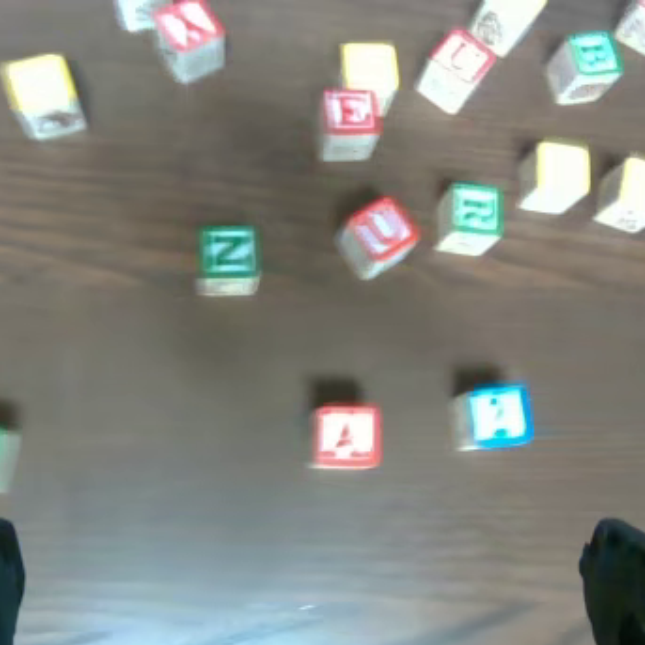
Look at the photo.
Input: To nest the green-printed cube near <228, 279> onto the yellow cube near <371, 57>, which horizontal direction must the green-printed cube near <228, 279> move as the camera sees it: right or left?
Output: right
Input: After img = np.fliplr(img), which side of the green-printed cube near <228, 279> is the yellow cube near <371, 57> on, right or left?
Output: left
